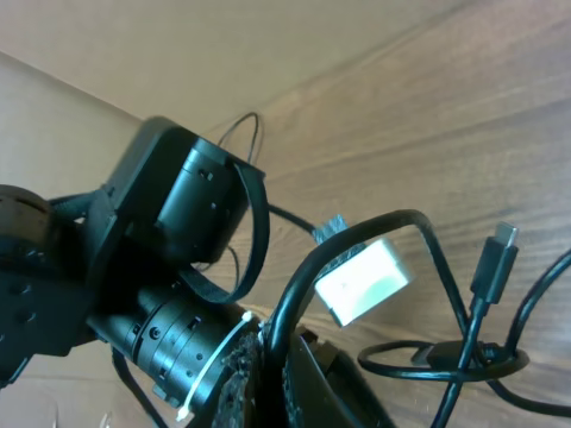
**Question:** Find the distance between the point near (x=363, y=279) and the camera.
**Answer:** about 178 mm

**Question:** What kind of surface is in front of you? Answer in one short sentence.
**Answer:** It is a brown surface with a wood-grain look.

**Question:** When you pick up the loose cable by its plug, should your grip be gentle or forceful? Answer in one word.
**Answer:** Gentle

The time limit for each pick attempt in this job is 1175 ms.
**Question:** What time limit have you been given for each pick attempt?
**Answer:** 1175 ms

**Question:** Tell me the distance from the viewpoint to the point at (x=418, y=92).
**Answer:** about 467 mm

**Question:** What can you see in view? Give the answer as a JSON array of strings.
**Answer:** ["black robot arm parts", "black cables", "cable plug with a metal tip", "white block-like object", "wood-grain surface"]

